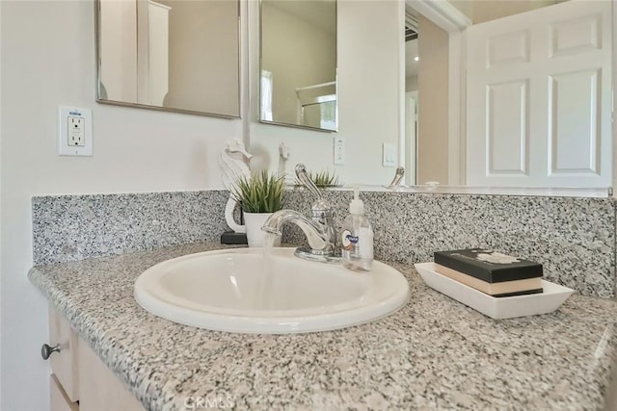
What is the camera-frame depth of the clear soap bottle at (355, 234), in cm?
75.0
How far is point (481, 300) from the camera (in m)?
0.50
